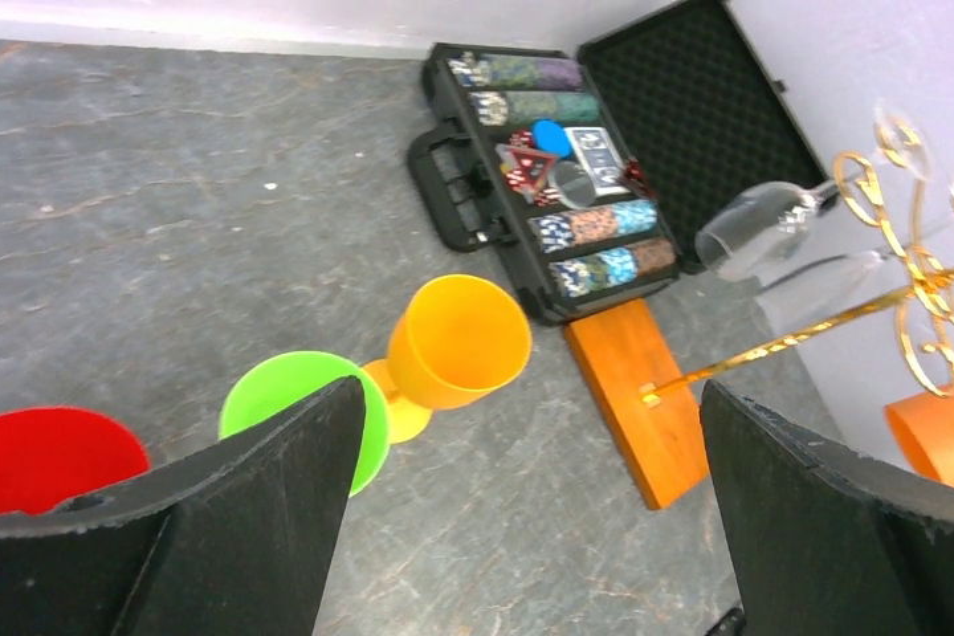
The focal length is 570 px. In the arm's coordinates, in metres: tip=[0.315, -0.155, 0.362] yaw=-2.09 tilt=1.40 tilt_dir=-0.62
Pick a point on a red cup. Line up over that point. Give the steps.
Red cup: pixel (51, 451)
Spot straight below the gripper: (302, 541)
Gap right in the image ≈ -0.137 m
Gap up in the image ≈ 0.017 m
Image right, in the arm's axes = (cos(yaw), sin(yaw)) = (cos(-2.09), sin(-2.09)) = (-0.496, -0.868)
Image up, in the arm's axes = (-sin(yaw), cos(yaw)) = (0.868, -0.496)
Move = gap right × image right + gap up × image up = -0.137 × (-0.496, -0.868) + 0.017 × (0.868, -0.496) = (0.083, 0.110) m
Target = tip + move = (0.315, -0.155) + (0.083, 0.110) = (0.398, -0.045) m
Length of the move = √(0.083² + 0.110²) = 0.138 m
Lined up to begin with (within 0.02 m)? 0.138 ≥ 0.02, so no
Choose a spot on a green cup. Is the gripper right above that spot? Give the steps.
Green cup: pixel (292, 374)
Spot straight below the gripper: (302, 541)
Gap right in the image ≈ -0.042 m
Gap up in the image ≈ 0.068 m
Image right, in the arm's axes = (cos(yaw), sin(yaw)) = (cos(-2.09), sin(-2.09)) = (-0.496, -0.868)
Image up, in the arm's axes = (-sin(yaw), cos(yaw)) = (0.868, -0.496)
Move = gap right × image right + gap up × image up = -0.042 × (-0.496, -0.868) + 0.068 × (0.868, -0.496) = (0.080, 0.003) m
Target = tip + move = (0.315, -0.155) + (0.080, 0.003) = (0.395, -0.152) m
Length of the move = √(0.080² + 0.003²) = 0.080 m
Lined up (within 0.02 m)? 0.080 ≥ 0.02, so no
